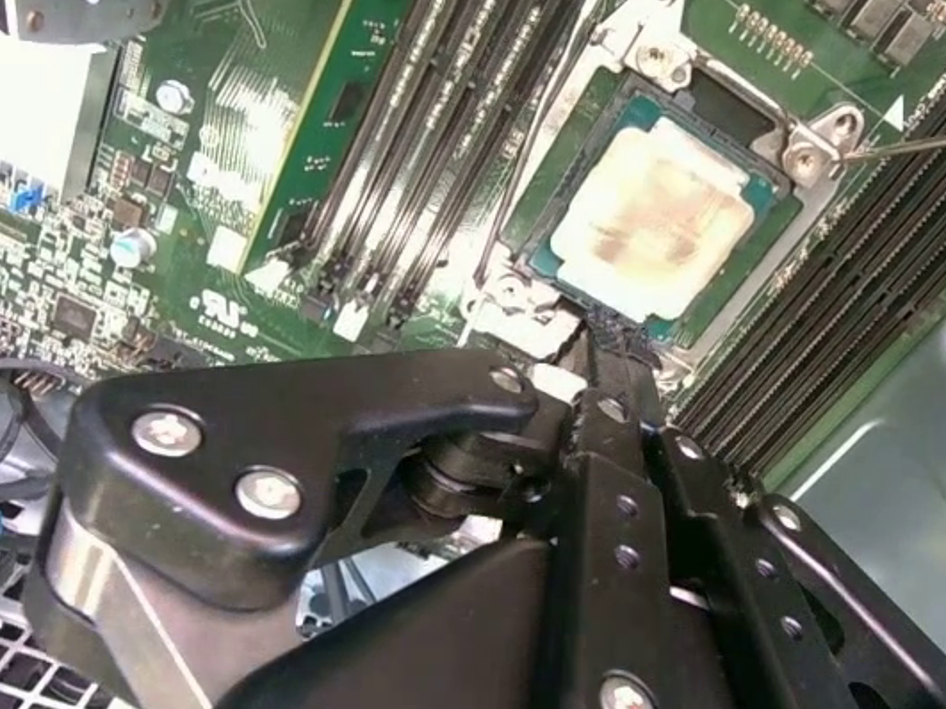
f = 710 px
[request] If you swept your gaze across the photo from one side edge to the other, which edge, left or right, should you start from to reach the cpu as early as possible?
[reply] Right.
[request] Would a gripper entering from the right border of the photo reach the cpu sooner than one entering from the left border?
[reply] Yes.
